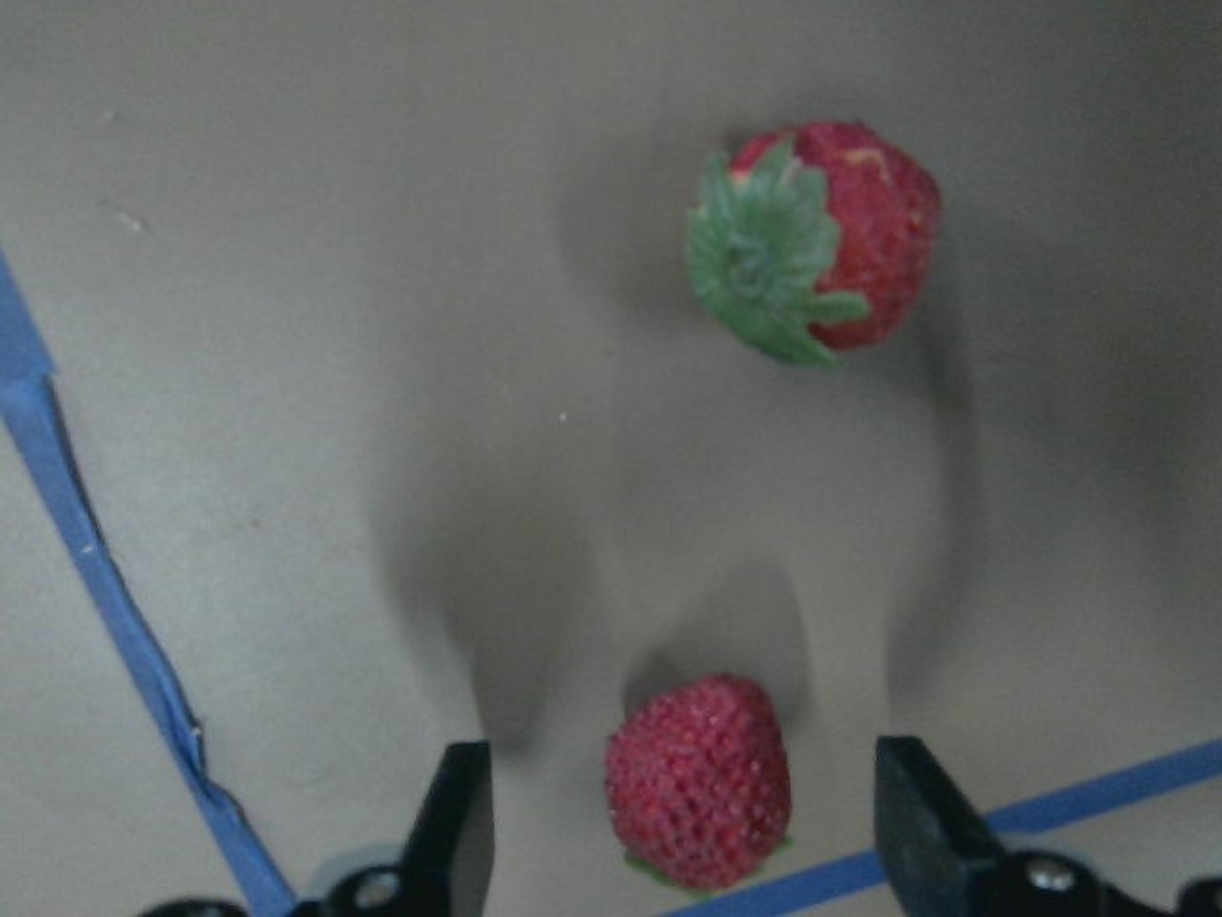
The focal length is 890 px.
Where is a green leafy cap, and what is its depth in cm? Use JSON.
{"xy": [760, 230], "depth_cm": 11.0}
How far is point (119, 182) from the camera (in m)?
0.119
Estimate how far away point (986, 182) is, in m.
0.136
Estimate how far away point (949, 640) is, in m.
0.165
